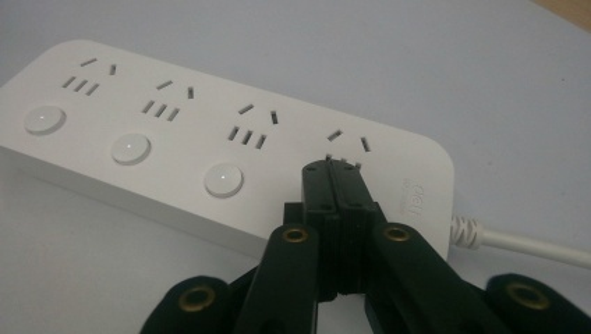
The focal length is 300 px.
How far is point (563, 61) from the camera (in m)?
0.208
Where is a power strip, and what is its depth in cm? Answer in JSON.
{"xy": [179, 144], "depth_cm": 12.6}
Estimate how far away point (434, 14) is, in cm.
23.1
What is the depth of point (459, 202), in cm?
15.2
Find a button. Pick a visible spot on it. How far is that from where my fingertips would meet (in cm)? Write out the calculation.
Where the fingertips would meet: pixel (319, 184), depth ≈ 11.2 cm
Button: pixel (225, 178), depth ≈ 11.7 cm
Ahead = object depth - fingertip depth = 11.7 - 11.2 = 0.5 cm
Right of the fingertips ≈ -3.6 cm
Down from the fingertips ≈ -0.2 cm
Straight-line distance = sqrt(ahead^2 + right^2 + down^2) = sqrt(0.5^2 + (-3.6)^2 + (-0.2)^2) = 3.6 cm
